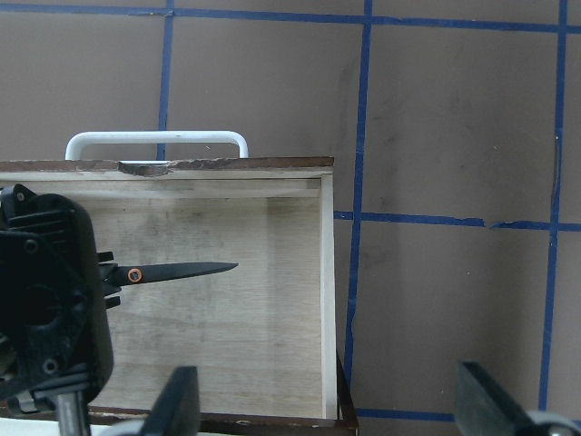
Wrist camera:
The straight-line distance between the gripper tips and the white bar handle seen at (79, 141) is 32 centimeters.
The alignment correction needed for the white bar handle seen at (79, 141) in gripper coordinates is 21 centimeters left and 10 centimeters up.
